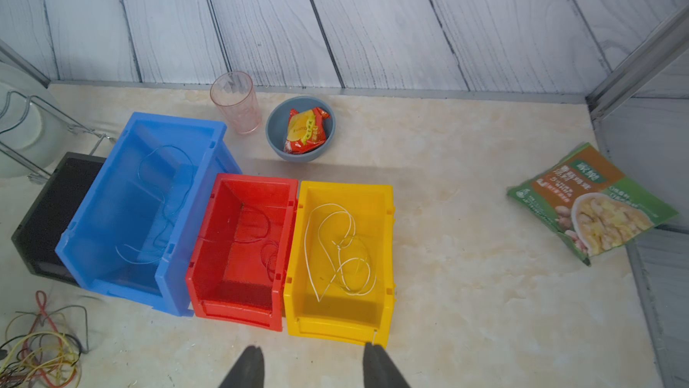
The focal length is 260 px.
**Question:** Moving the blue bin near (x=125, y=288) horizontally to reach the yellow bin near (x=333, y=329): right or left?
A) left B) right
**Answer:** B

**Question:** Getting the red bin near (x=237, y=312) to the blue bin near (x=125, y=288) means moving it which way on screen, right or left?
A) left B) right
**Answer:** A

